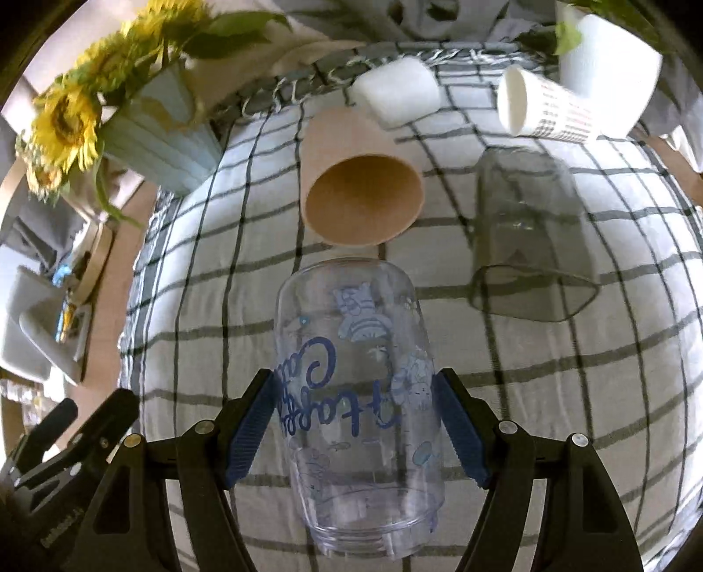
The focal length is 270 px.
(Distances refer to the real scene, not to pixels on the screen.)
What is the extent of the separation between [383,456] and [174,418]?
7.51 inches

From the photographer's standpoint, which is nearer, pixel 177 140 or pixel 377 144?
pixel 377 144

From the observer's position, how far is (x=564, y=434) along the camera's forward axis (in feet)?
0.34

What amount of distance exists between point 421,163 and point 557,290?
0.14 meters

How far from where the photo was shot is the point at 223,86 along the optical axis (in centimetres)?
27.0

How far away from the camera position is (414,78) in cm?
17.1

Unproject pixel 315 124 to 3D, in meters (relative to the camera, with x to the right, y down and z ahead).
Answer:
(-0.030, -0.133, 0.171)

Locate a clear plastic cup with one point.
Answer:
(356, 409)

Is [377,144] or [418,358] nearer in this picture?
[418,358]

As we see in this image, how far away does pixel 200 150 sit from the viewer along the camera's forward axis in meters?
0.26

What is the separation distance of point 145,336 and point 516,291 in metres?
0.32

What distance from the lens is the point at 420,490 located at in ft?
0.24

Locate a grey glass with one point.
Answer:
[527, 229]

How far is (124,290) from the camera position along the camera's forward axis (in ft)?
0.88

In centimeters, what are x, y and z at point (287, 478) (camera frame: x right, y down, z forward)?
(-4.2, 10.9, 13.8)

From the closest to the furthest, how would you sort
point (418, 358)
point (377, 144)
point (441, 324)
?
point (418, 358) < point (377, 144) < point (441, 324)

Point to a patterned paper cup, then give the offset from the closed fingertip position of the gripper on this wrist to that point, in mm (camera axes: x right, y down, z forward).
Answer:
(544,110), offset (154, -193, 8)

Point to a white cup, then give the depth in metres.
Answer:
[398, 95], 0.183 metres

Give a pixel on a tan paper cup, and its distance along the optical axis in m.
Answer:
[360,184], 0.174 m

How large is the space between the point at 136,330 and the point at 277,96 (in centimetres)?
35.5

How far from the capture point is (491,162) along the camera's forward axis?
0.405ft

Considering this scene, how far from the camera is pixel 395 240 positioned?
17.5 cm
